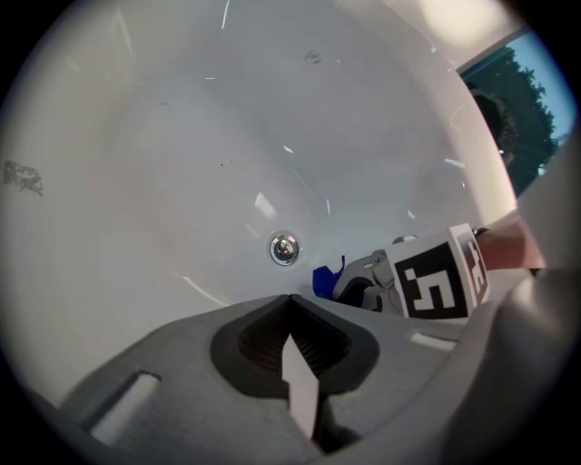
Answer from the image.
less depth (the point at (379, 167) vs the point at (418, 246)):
The point at (418, 246)
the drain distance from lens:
36cm
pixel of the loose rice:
Not in view
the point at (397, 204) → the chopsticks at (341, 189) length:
Not in the image
